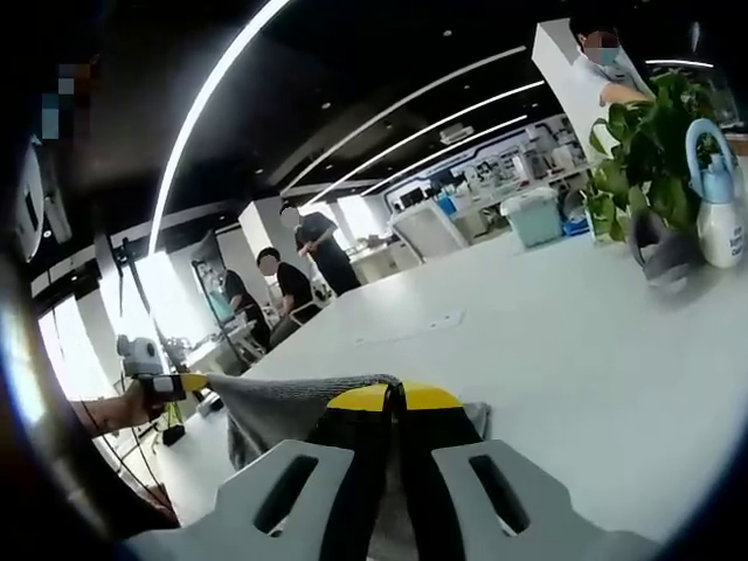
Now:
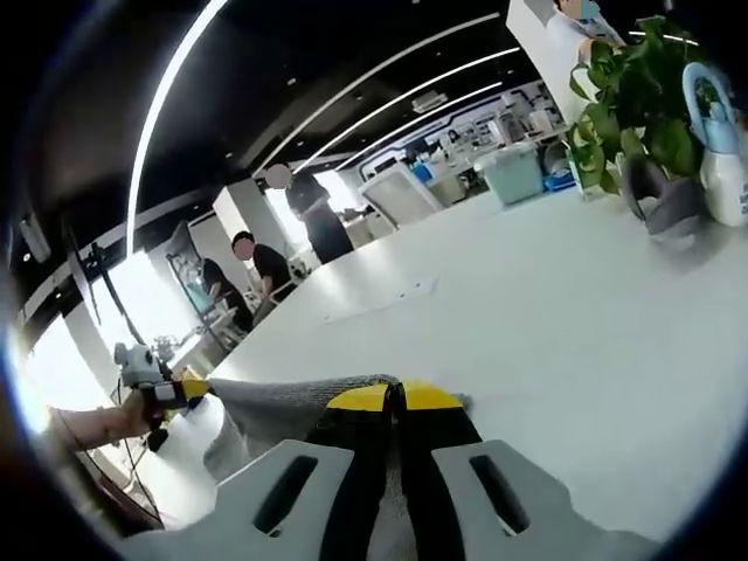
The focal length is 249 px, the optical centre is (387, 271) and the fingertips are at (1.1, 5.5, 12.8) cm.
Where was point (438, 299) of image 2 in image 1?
[465, 330]
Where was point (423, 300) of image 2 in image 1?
[451, 330]
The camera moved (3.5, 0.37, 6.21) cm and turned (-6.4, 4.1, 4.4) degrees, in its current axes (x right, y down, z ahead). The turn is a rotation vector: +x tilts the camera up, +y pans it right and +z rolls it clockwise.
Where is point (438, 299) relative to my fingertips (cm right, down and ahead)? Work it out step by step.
Same point in image 1: (465, 330)
Lens distortion: too large to triangulate
Depth ~ 37.1 cm
Right of the camera ~ 7.9 cm
Down from the camera ~ 4.3 cm
Offset = (right, down, depth) - fingertips = (7.9, 4.3, 37.1) - (1.1, 5.5, 12.8) = (6.8, -1.2, 24.3) cm
Between the fingers? no
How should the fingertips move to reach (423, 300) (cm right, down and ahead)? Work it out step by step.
Same point in image 1: (451, 330)
Lens distortion: too large to triangulate
Depth ~ 39.3 cm
Right of the camera ~ 5.9 cm
Down from the camera ~ 4.7 cm
Offset = (right, down, depth) - fingertips = (5.9, 4.7, 39.3) - (1.1, 5.5, 12.8) = (4.8, -0.8, 26.5) cm
Between the fingers? no
